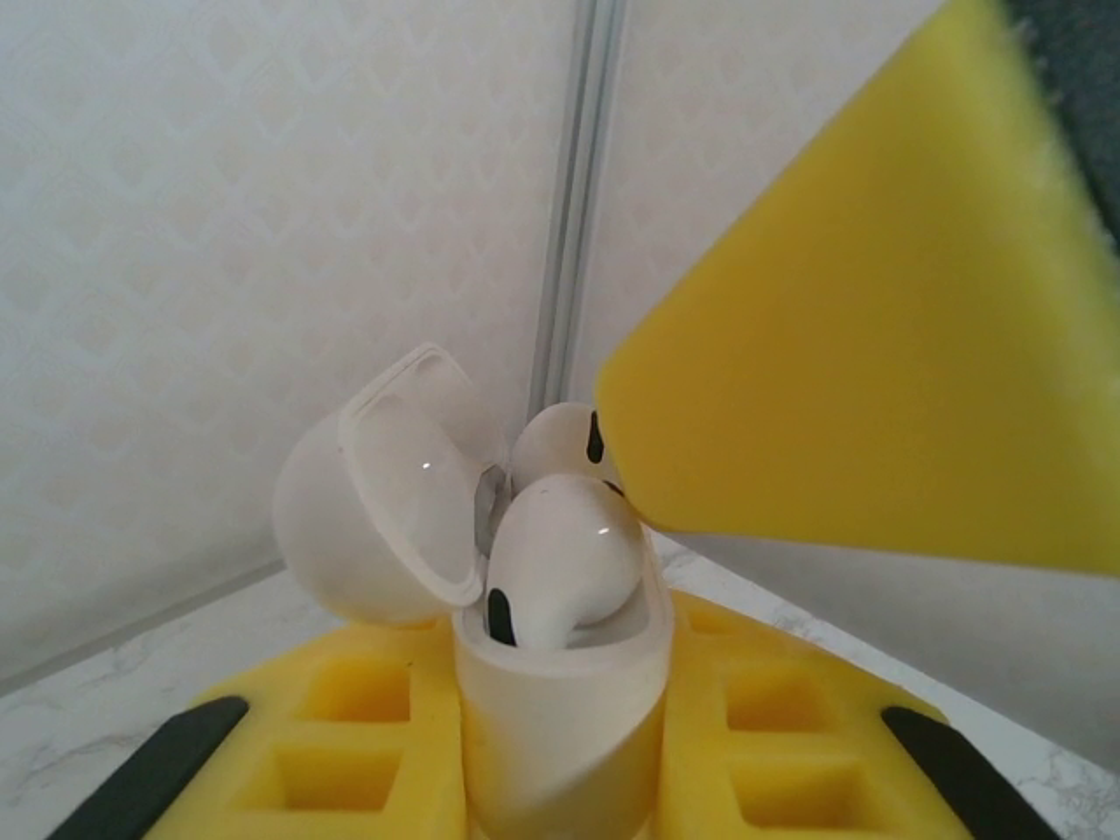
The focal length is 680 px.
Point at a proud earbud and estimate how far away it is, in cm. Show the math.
Location: (569, 543)
Opposite edges: (493, 552), (639, 576)
Size in the image = sqrt((639 - 493)**2 + (576 - 552)**2) = 148 px
True size ~ 1.4 cm
Depth = focal length * true size / size in the image = 680 * 1.4 / 148 = 6.4 cm
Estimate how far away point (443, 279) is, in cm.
65.7
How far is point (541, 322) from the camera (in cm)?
80.4
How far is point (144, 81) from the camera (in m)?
0.402
